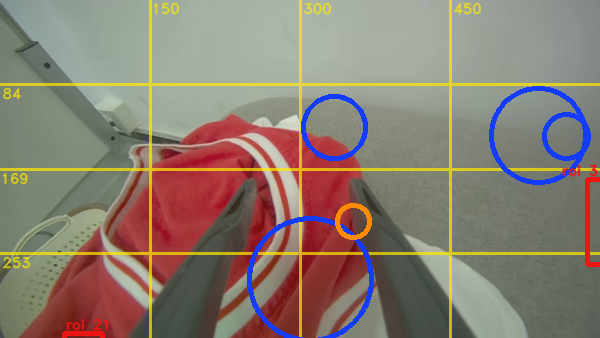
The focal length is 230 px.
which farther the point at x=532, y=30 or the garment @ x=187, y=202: The point at x=532, y=30
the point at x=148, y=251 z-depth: 129 mm
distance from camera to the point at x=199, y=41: 399 mm
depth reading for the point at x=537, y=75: 281 mm
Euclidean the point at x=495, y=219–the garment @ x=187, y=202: 211 mm
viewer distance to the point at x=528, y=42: 261 mm
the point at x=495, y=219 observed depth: 159 mm
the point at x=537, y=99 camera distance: 299 mm
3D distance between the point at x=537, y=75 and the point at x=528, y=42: 50 mm
